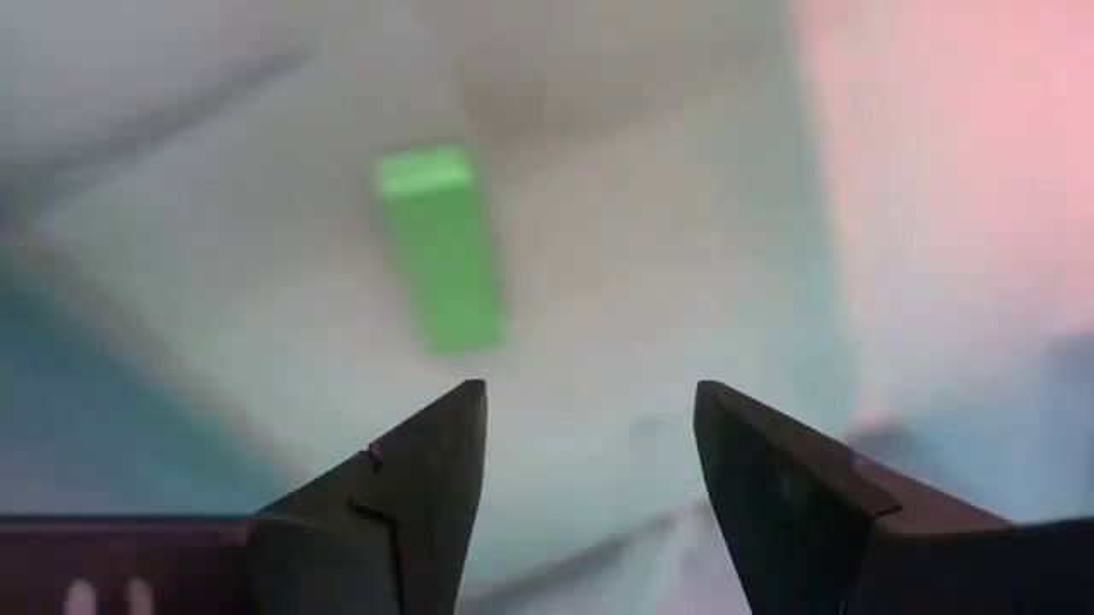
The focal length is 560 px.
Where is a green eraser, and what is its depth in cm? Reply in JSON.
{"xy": [428, 178], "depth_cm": 12.7}
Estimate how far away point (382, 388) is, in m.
0.16
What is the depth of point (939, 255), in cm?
16.8
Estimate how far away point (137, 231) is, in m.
0.12
